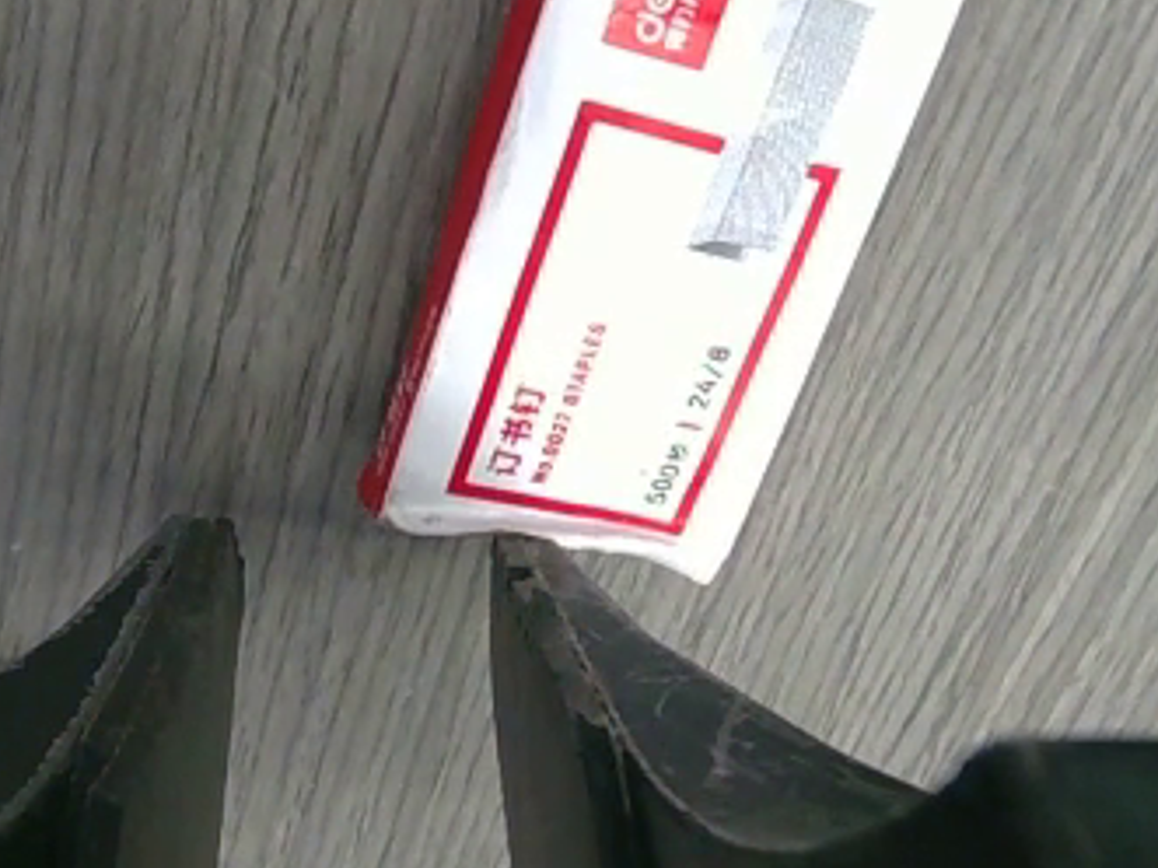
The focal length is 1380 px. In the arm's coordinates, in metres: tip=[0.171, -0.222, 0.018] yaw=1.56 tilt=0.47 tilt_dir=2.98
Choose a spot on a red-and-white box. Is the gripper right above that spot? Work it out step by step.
Red-and-white box: at (715, 71)
Spot straight below the gripper: (353, 522)
Gap right in the picture ~ 0.032 m
Gap up in the picture ~ 0.053 m
Picture right, in the arm's axes = (cos(yaw), sin(yaw)) = (cos(1.56), sin(1.56)) = (0.011, 1.000)
Picture up, in the arm's axes = (-sin(yaw), cos(yaw)) = (-1.000, 0.011)
Move = gap right * picture right + gap up * picture up = 0.032 * (0.011, 1.000) + 0.053 * (-1.000, 0.011) = (-0.053, 0.033) m
Target = tip + move = (0.171, -0.222) + (-0.053, 0.033) = (0.118, -0.189) m
Length of the move = sqrt((-0.053)**2 + 0.033**2) = 0.062 m
Lined up (within 0.02 m)? 0.062 >= 0.02, so no
